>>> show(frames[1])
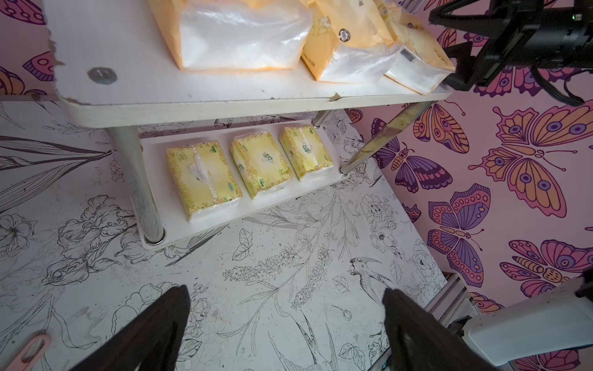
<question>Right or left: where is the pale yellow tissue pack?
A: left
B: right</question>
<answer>A</answer>
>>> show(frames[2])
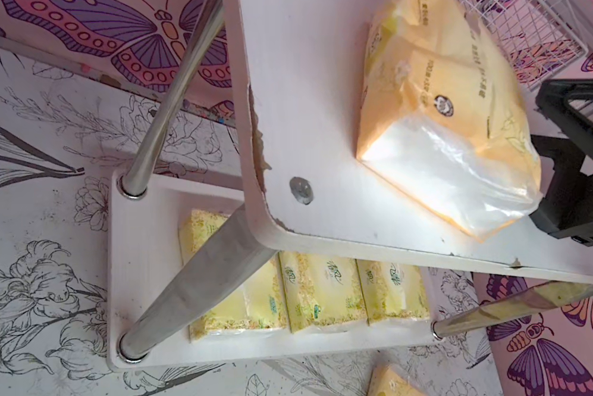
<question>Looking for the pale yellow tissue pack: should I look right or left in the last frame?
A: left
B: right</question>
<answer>B</answer>
